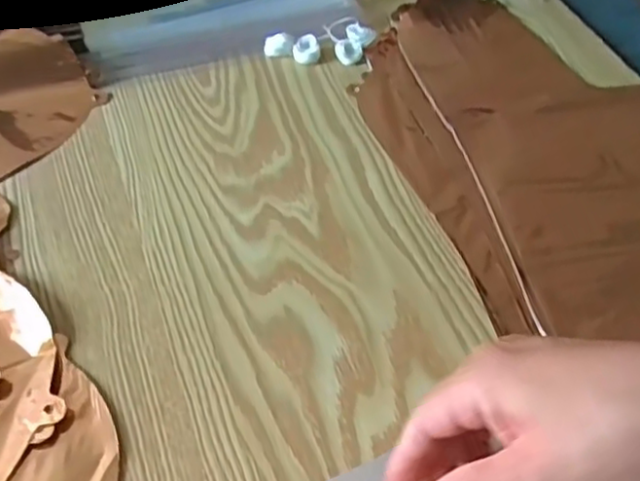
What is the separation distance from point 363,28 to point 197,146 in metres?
0.179

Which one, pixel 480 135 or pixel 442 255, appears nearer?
pixel 442 255

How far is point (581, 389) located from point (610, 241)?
0.706ft

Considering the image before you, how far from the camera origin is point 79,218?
0.425m

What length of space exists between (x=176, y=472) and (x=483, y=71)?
37.6 centimetres

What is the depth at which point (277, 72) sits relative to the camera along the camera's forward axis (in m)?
0.527

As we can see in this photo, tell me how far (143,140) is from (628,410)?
13.99 inches

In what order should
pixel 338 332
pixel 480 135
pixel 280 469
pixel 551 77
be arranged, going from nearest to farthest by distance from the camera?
pixel 280 469, pixel 338 332, pixel 480 135, pixel 551 77

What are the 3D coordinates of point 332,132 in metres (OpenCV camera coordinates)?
(0.009, -0.077, 0.485)

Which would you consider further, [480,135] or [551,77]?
[551,77]

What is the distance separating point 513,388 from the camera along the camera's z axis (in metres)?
0.250

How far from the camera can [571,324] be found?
387 mm

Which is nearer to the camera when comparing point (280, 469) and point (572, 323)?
point (280, 469)

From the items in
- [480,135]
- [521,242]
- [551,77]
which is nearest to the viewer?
[521,242]

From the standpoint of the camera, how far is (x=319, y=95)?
0.510 m

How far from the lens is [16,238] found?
1.354 ft

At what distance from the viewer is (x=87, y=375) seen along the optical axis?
0.356 m

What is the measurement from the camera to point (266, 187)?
44.7 cm

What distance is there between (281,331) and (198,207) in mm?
106

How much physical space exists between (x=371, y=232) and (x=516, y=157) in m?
0.127

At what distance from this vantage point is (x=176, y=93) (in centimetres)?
50.4

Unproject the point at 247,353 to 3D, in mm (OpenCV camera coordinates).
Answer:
(-39, 62, 369)

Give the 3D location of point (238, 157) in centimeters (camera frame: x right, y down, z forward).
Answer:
(-5.6, -5.7, 46.5)
